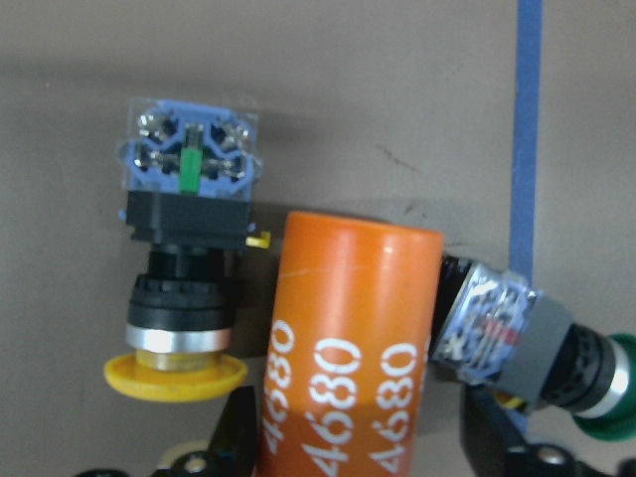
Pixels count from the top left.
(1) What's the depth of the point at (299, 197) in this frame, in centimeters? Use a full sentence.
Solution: The camera is separated from the point at (299, 197) by 16.1 centimeters.
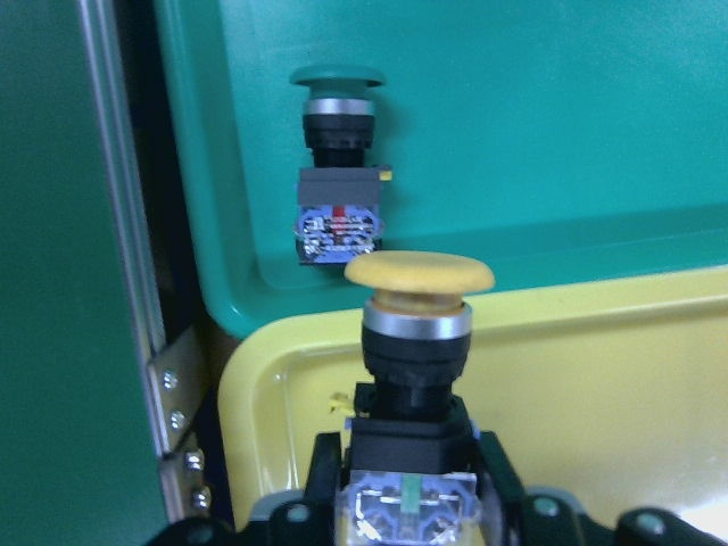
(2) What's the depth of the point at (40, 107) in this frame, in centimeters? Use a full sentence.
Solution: The camera is separated from the point at (40, 107) by 15.9 centimeters.
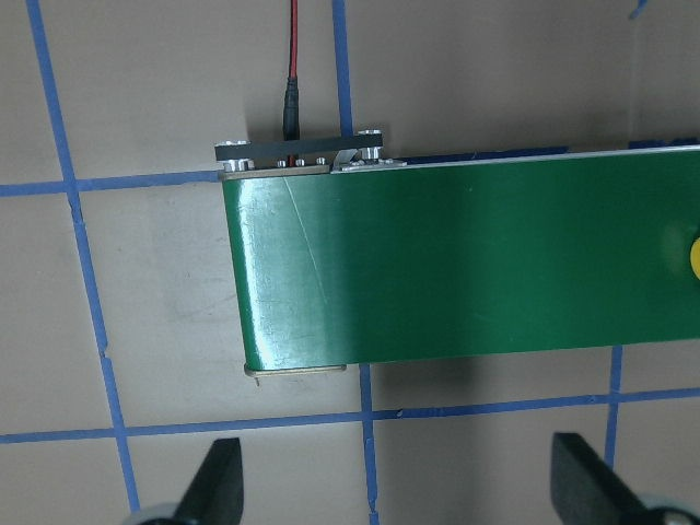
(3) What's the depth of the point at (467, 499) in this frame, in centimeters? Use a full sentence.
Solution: The camera is separated from the point at (467, 499) by 52.0 centimeters.
